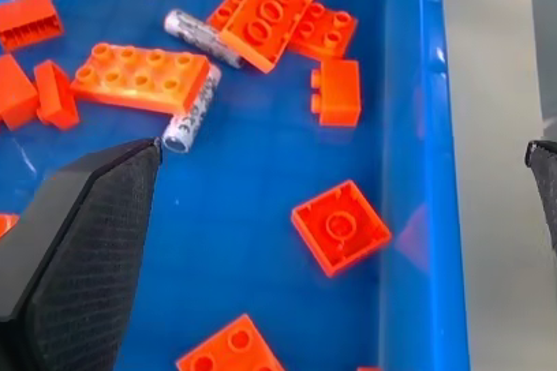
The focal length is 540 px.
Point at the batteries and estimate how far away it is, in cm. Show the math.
Position in the image: (191, 32)
Endpoints: (165, 16), (241, 57)
Size in the image = √((241 - 165)² + (57 - 16)²) = 86 px
Real size ≈ 4.5 cm
Distance from the camera = focal length · real size / size in the image = 540 · 4.5 / 86 = 28.3 cm
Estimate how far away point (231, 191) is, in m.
0.24
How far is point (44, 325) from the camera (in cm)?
5.9
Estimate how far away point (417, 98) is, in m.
0.21
